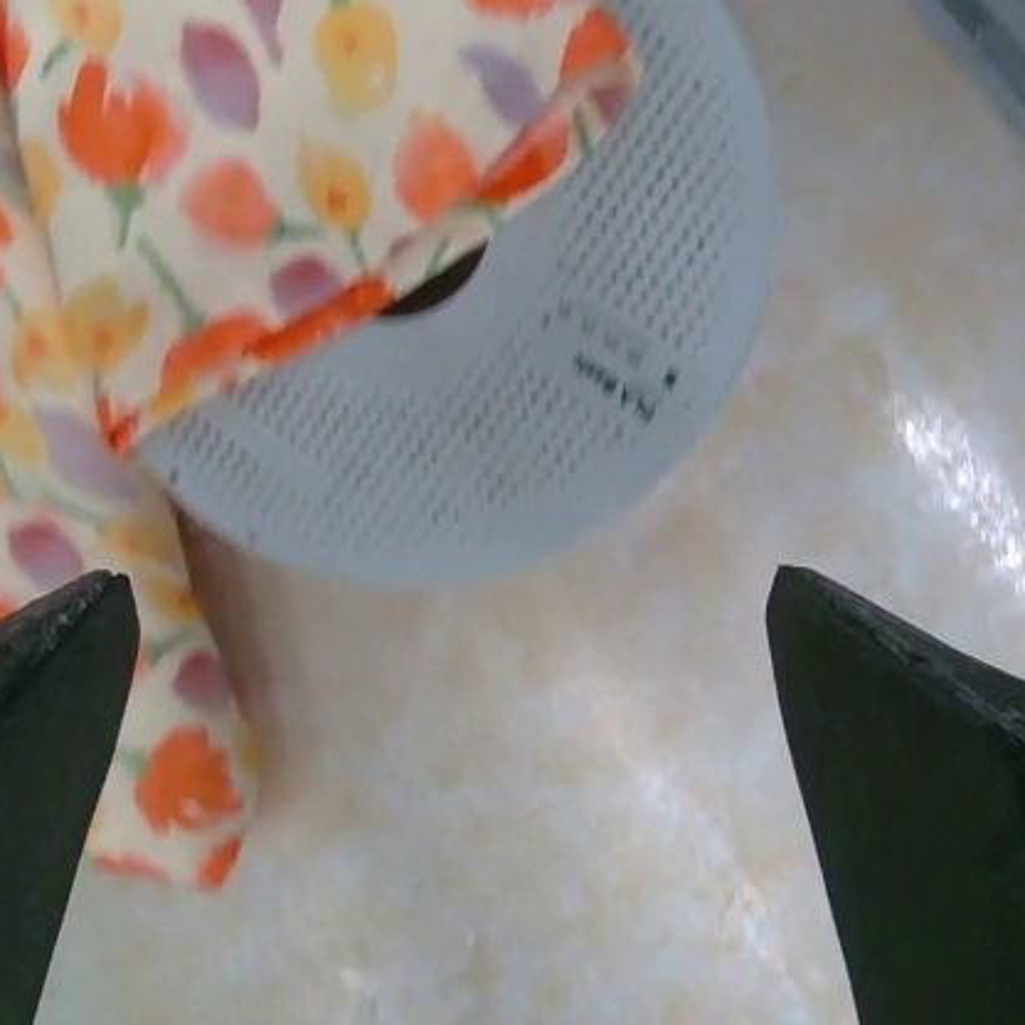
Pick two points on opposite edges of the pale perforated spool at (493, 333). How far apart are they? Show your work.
Real size ~ 17.8 cm
Endpoints: (334, 572), (717, 0)
Size in pixels = sqrt((717 - 334)**2 + (572 - 0)**2) = 688 px
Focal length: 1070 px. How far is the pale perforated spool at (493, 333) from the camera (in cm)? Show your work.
Depth = focal length * real size / size in pixels = 1070 * 17.8 / 688 = 27.7 cm
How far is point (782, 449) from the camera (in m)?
0.328
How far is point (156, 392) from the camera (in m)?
0.288
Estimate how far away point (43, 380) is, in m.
0.327
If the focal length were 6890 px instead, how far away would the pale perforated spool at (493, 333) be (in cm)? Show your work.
Depth = focal length * real size / size in pixels = 6890 * 17.8 / 688 = 178.3 cm
